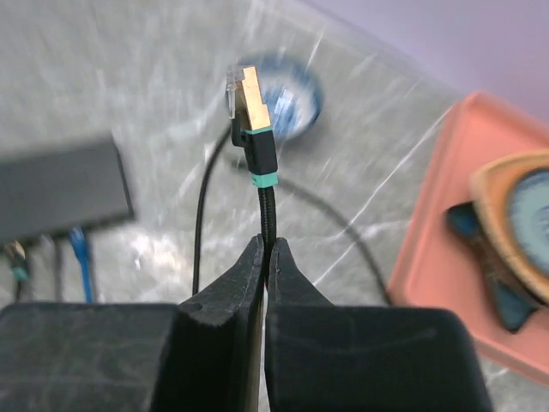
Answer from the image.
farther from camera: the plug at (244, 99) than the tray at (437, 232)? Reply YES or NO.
NO
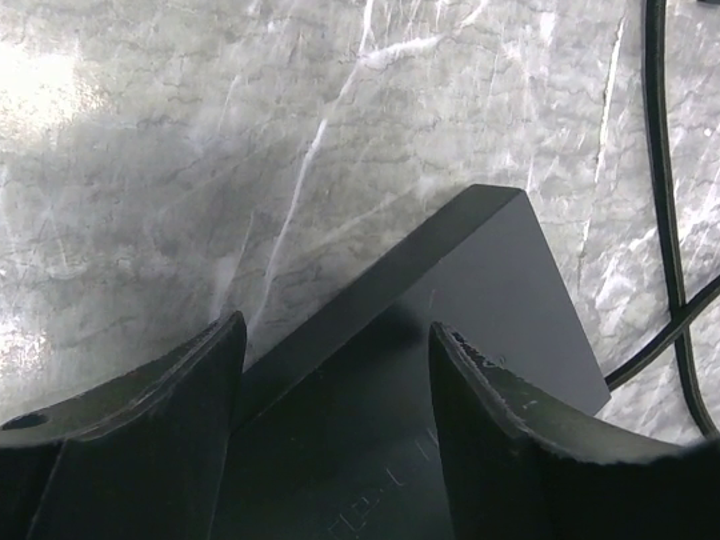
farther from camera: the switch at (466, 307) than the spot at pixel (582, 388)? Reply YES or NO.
NO
